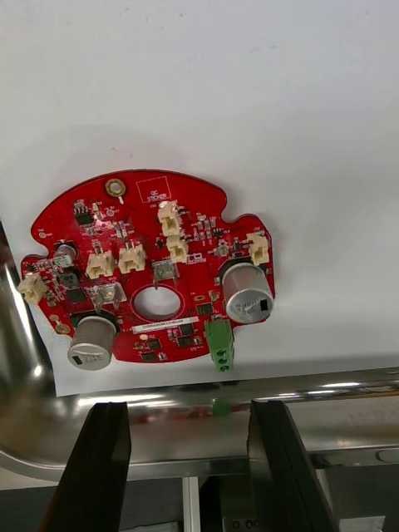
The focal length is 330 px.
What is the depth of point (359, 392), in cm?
15.0
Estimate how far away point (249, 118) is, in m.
0.107
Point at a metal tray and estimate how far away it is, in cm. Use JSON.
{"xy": [275, 391], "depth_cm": 15.3}
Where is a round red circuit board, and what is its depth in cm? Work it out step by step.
Location: (149, 278)
Opposite edges: (21, 269), (273, 271)
Apparent span = √((273 - 21)² + (271 - 269)²) = 252 px
Actual span ≈ 9.2 cm
Distance = focal length × actual span / apparent span = 330 × 9.2 / 252 = 12.0 cm
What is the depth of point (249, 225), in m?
0.110
